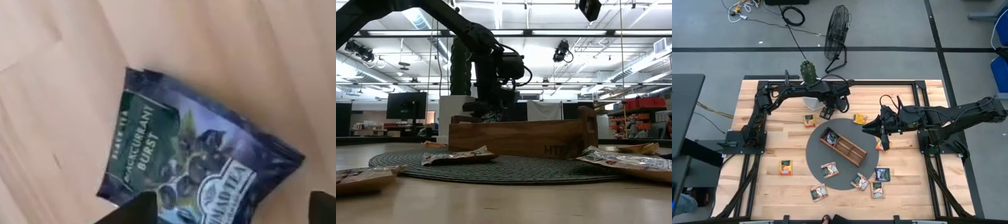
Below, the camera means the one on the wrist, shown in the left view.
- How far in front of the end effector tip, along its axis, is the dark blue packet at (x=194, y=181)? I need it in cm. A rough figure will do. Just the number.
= 2
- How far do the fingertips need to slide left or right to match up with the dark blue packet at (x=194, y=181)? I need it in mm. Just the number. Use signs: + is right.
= -14
